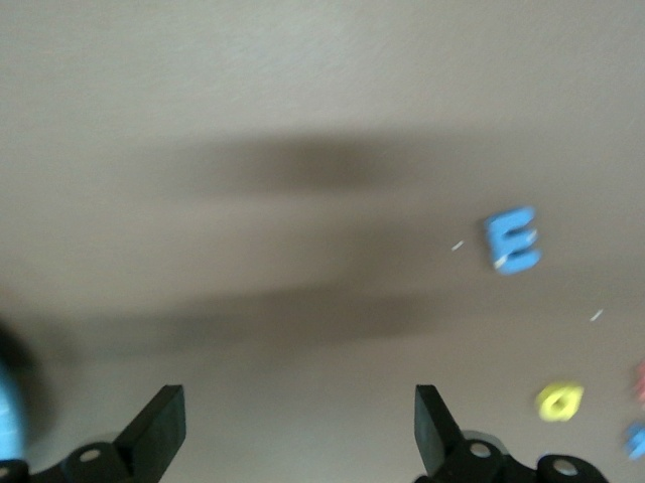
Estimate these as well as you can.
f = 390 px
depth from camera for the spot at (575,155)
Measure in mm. Roughly 219 millimeters
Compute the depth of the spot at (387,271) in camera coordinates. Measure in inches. Roughly 9.3 inches
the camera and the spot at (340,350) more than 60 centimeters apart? Nope
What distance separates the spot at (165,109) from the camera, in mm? Roughly 200 millimeters
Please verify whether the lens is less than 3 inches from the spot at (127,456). Nope
